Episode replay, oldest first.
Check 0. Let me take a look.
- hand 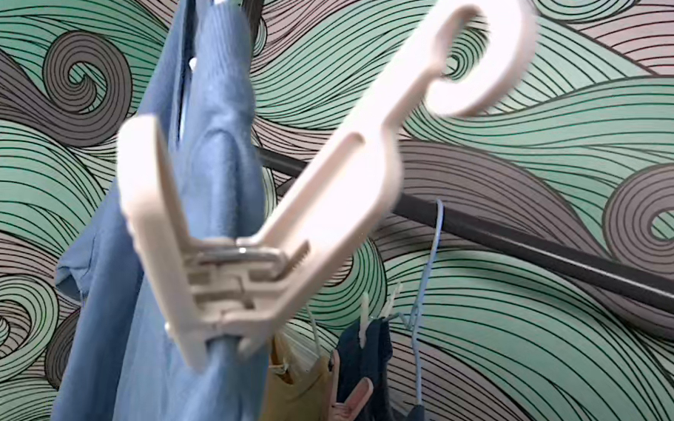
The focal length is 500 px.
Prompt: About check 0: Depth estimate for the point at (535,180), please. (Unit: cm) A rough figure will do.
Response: about 68 cm

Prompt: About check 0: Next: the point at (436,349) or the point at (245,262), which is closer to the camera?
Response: the point at (245,262)

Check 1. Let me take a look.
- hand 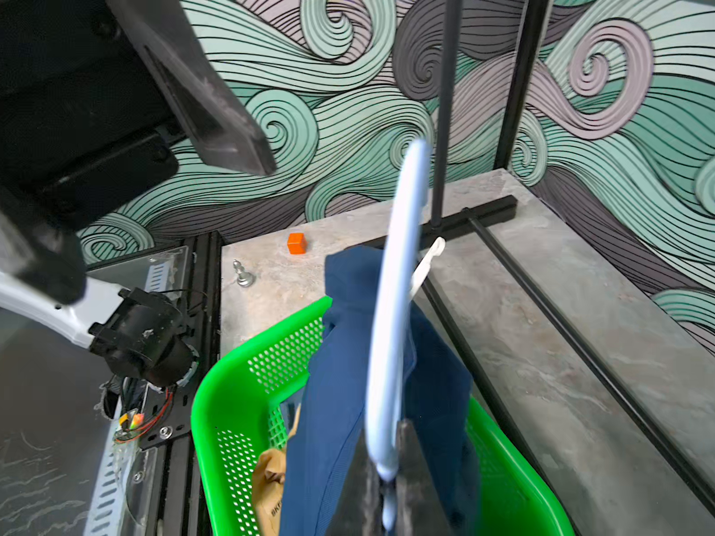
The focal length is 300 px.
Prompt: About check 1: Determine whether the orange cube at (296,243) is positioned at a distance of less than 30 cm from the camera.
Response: no

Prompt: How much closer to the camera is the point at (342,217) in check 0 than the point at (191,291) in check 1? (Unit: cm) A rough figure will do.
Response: 52 cm

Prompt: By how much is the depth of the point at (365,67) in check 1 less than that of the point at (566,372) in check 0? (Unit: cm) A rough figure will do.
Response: 11 cm

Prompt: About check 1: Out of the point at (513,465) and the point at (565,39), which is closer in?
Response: the point at (513,465)

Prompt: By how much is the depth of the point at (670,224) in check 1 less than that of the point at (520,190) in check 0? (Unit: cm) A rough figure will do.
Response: 25 cm

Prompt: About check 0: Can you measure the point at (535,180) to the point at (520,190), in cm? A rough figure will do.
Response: about 2 cm

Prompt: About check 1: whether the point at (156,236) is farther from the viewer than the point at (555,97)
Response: yes

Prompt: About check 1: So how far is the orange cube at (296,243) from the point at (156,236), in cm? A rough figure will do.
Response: about 31 cm

